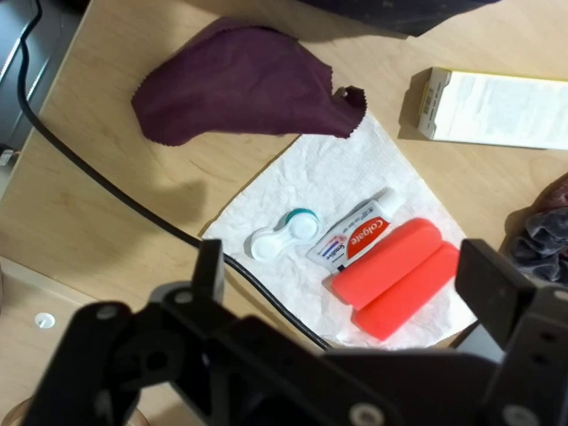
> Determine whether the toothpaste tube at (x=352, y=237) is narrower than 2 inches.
Yep
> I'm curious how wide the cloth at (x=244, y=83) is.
3.0 inches
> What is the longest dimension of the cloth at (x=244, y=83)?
5.5 inches
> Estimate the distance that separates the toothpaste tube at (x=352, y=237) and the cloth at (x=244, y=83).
6.7 inches
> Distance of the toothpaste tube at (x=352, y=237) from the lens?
15.3 inches
